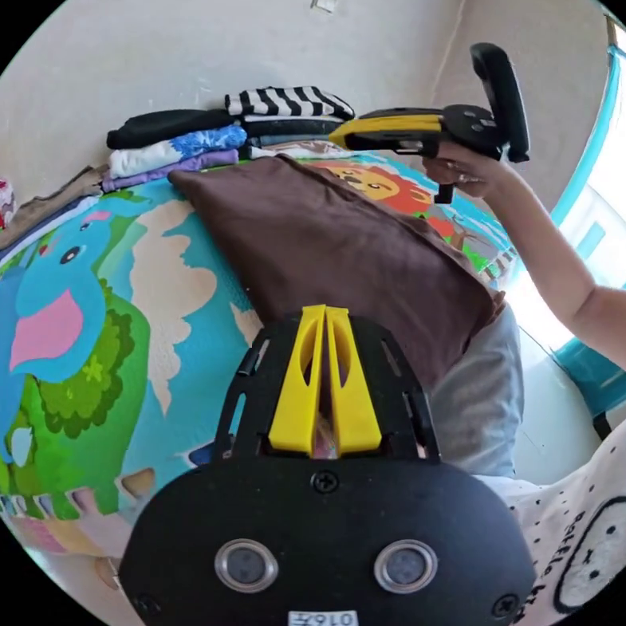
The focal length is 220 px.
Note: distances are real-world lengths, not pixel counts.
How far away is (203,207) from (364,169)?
1.808ft

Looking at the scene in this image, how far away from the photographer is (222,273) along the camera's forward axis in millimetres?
271

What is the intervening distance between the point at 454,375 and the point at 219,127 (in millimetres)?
827

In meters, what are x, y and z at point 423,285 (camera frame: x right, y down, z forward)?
(0.153, -0.037, 0.288)

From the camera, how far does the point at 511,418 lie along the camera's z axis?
28.4 centimetres

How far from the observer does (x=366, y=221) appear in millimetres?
370

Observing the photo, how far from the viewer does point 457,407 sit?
0.343 metres

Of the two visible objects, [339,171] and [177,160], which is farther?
[339,171]

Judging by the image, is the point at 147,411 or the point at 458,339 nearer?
the point at 147,411

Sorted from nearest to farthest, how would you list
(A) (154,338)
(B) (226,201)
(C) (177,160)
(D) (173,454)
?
1. (D) (173,454)
2. (A) (154,338)
3. (B) (226,201)
4. (C) (177,160)

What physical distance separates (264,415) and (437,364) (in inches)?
9.28

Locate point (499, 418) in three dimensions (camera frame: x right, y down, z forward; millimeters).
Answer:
(325, 192, 288)

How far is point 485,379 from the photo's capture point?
1.053 ft

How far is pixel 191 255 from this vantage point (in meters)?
0.287

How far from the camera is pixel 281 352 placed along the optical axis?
0.092 m

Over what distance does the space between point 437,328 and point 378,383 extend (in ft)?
0.722

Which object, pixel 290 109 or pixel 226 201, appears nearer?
pixel 226 201

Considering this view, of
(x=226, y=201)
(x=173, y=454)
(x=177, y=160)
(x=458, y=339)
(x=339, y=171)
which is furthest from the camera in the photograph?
(x=339, y=171)

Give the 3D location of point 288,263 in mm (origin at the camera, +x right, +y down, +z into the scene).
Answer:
(-30, -60, 268)

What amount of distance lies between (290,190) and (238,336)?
1.093 feet

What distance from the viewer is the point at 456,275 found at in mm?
310

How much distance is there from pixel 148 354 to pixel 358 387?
0.219 m

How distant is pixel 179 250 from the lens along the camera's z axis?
291 millimetres
